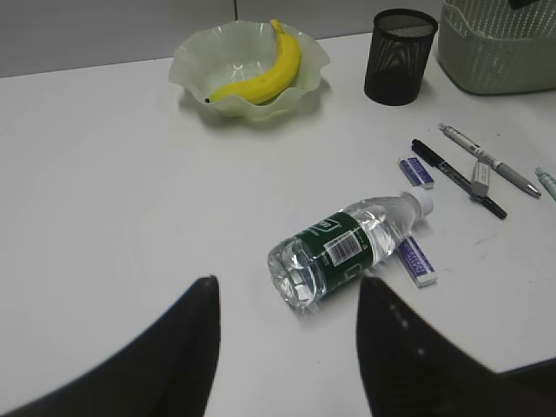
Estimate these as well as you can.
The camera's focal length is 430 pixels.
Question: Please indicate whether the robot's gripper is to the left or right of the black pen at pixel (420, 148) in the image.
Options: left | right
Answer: left

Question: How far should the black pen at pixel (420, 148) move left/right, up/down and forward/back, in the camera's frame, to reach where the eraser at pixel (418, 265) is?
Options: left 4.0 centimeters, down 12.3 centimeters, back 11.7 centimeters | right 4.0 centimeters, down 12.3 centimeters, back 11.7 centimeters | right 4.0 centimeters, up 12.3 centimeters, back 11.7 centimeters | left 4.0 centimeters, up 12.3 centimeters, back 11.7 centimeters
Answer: left 4.0 centimeters, down 12.3 centimeters, back 11.7 centimeters

